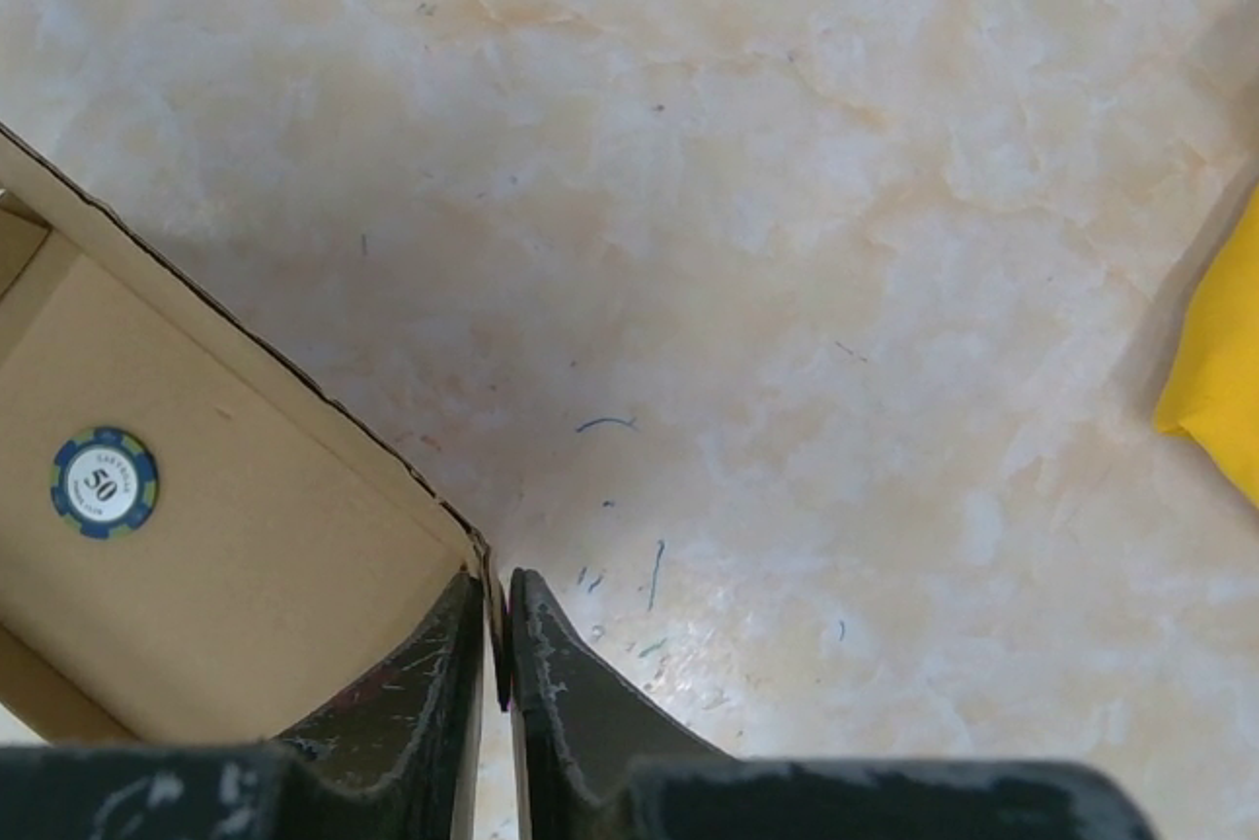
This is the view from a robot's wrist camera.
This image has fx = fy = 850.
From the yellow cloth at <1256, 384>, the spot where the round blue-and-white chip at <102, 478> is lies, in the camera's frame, 36.2 cm left, 2.7 cm down and 5.9 cm forward.
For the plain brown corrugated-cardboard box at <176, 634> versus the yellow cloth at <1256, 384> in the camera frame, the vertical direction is down.
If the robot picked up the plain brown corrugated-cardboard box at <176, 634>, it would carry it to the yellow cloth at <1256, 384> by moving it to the right in the frame.
